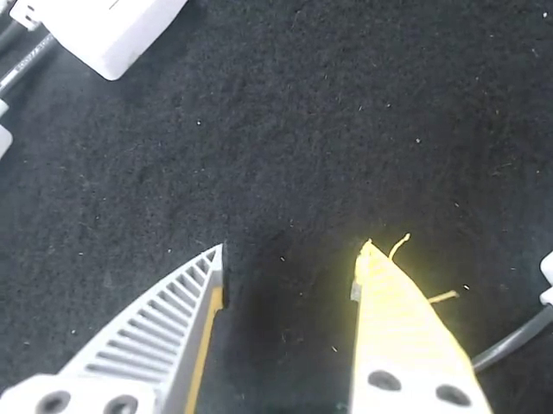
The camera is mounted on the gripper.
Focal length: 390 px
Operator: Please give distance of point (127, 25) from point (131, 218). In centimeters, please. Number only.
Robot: 7
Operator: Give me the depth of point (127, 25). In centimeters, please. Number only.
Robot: 14
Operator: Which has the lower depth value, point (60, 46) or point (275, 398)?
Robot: point (275, 398)
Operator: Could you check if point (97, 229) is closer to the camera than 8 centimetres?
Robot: No.
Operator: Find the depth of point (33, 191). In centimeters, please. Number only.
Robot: 15
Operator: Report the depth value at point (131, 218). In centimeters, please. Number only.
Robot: 15
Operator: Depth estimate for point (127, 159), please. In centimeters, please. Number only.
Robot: 15
